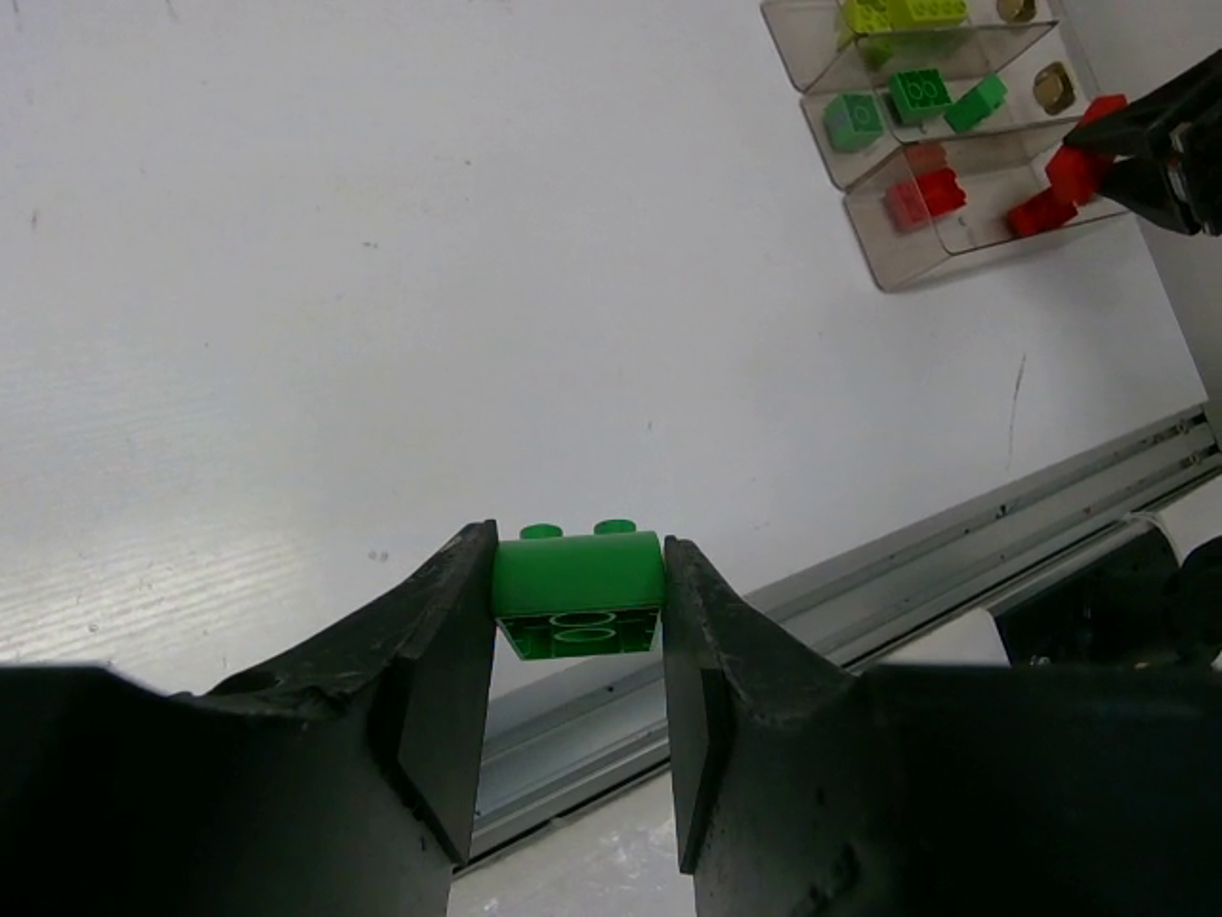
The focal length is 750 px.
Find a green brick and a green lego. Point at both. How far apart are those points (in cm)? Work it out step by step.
Green brick: pixel (919, 90), depth: about 54.8 cm
Green lego: pixel (982, 104), depth: about 56.3 cm
Offset in the image plane: about 5.4 cm
Depth offset = 56.3 - 54.8 = 1.5 cm
Straight-line distance = sqrt(offset in the image plane^2 + depth offset^2) = sqrt(5.4^2 + 1.5^2) = 5.6 cm
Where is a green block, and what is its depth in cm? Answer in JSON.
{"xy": [587, 593], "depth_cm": 13.4}
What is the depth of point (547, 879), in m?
0.35
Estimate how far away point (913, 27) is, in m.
0.52
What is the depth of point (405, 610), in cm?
9.9
